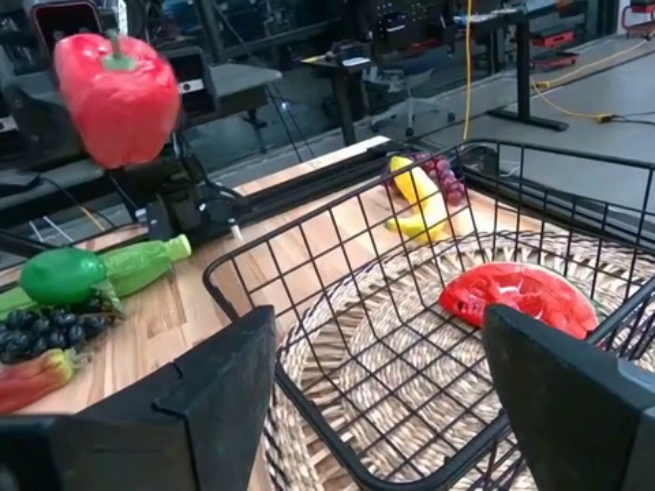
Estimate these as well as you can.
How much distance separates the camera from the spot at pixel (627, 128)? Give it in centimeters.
I'd say 260.8 centimeters.
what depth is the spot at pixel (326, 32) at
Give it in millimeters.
It's roughly 3440 millimeters from the lens.
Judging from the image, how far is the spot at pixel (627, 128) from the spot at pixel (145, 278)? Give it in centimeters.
Looks like 299.5 centimeters.
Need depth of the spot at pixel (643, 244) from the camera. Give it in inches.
15.9 inches from the camera.
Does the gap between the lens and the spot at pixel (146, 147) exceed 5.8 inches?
yes
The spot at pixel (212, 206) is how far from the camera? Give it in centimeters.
Roughly 65.9 centimeters from the viewpoint.
